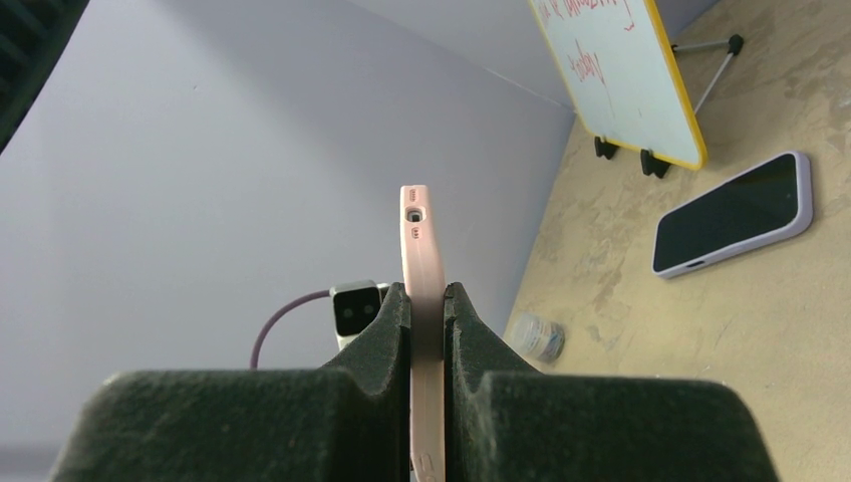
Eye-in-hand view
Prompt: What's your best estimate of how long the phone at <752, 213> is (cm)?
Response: approx. 14.8 cm

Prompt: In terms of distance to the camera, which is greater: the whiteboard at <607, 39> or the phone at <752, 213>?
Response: the whiteboard

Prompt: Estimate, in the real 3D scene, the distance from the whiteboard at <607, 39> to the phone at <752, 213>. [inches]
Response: approx. 9.2 in

